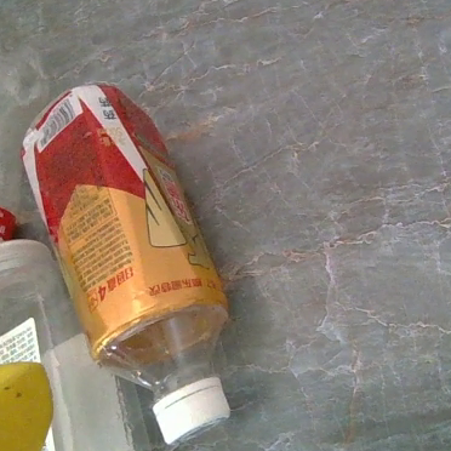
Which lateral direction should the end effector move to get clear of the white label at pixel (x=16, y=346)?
right
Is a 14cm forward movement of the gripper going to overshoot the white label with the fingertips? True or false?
true
